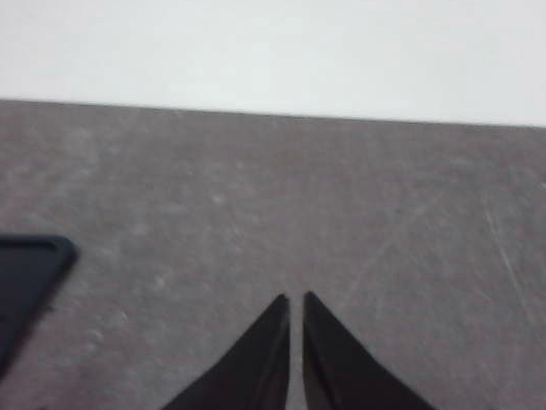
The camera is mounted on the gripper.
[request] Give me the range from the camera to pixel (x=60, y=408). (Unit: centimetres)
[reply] Looks like 26.8 cm.
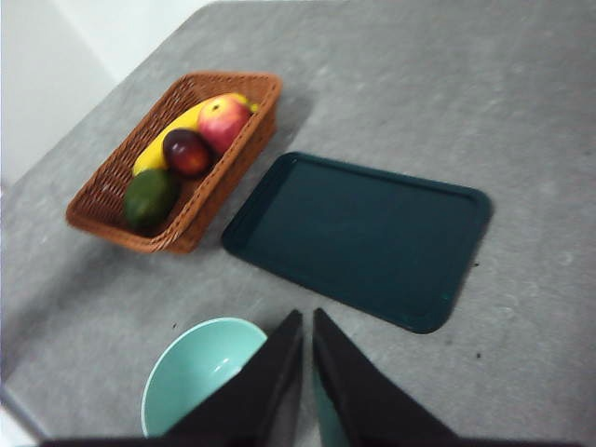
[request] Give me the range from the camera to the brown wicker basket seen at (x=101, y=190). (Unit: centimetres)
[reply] Looks like 55.2 cm.
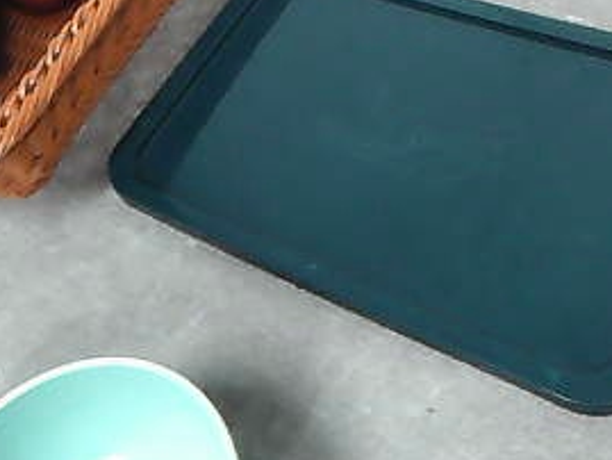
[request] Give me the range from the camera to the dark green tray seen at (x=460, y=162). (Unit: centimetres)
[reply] Looks like 43.8 cm.
